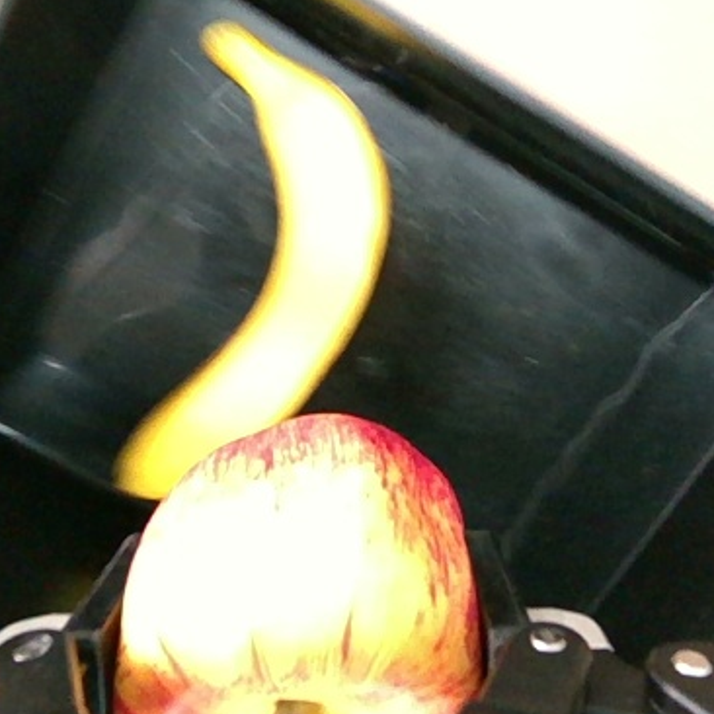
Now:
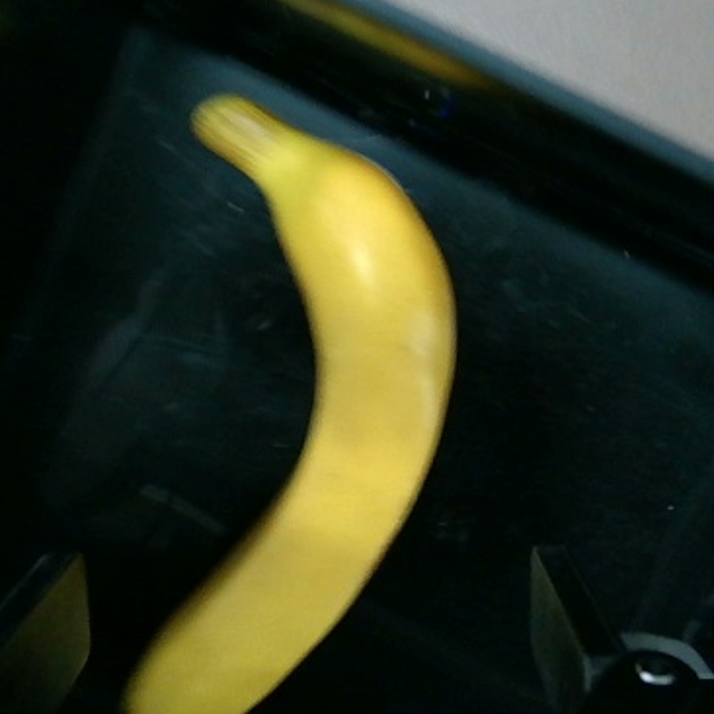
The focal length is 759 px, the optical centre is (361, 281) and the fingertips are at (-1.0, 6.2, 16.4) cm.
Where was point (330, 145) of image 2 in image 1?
[307, 72]
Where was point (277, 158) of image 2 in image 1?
[267, 75]
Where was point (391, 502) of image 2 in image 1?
[332, 326]
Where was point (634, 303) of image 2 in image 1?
[518, 207]
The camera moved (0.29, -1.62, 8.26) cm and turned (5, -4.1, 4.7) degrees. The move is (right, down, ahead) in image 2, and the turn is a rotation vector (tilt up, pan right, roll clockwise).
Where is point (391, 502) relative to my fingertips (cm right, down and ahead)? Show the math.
Same point in image 1: (332, 326)
Lens distortion: small
Corrected for the turn = (332, 326) rotated by (-5, 4.1, -4.7) degrees = (393, 393)
Disparity in y = 393 - 502 = -109 px
Pixels from centre = 393 - 281 = 112 px
Depth = (focal length · move down - pixels from centre · move ahead) / disparity = (759 · (-1.62) - 112 · 8.26) / (-109) = (-1229.58 - 925.12) / (-109) = -2154.7 / (-109) = 19.8 cm
Right of the camera = (x - centre x) · depth / focal length = (391 - 361) · 19.8 / 759 = 0.8 cm
Down from the camera = (y - centre y) · depth / focal length = (502 - 281) · 19.8 / 759 = 5.8 cm
Offset = (right, down, depth) - fingertips = (0.8, 5.8, 19.8) - (-1.0, 6.2, 16.4) = (1.8, -0.4, 3.4) cm
Between the fingers? no
